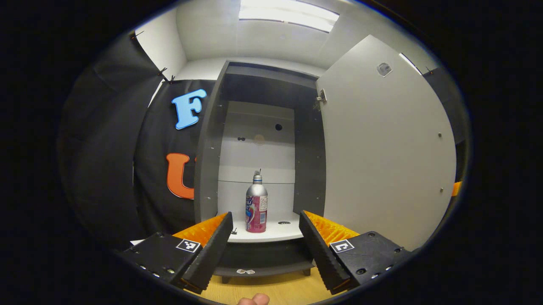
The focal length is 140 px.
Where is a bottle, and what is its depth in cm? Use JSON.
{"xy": [256, 206], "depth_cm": 32.1}
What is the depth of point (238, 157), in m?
0.546
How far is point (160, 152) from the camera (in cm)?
60.9
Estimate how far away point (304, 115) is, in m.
0.538
